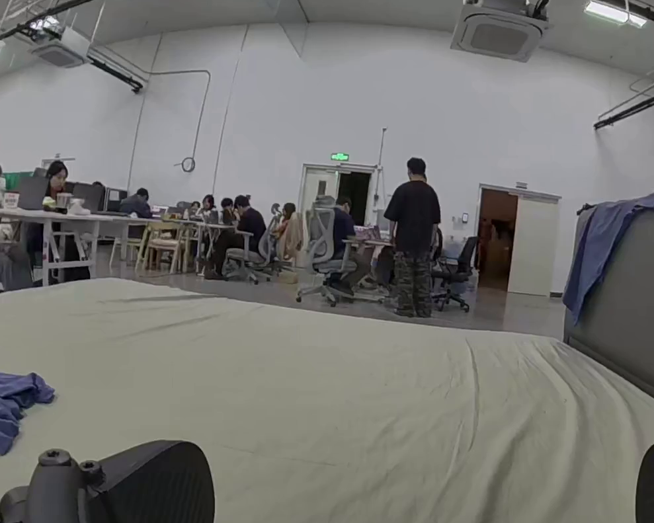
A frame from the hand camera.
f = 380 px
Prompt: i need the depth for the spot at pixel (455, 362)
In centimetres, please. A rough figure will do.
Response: 92 centimetres

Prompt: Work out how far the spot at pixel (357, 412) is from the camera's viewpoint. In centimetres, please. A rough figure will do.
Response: 63 centimetres

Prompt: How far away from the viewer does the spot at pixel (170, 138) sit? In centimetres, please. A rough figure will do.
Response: 811 centimetres

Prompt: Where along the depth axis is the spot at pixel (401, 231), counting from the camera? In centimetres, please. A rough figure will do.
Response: 375 centimetres

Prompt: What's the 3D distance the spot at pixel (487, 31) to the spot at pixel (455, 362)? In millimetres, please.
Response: 4097 millimetres

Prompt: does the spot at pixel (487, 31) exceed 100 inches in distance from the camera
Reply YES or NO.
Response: YES

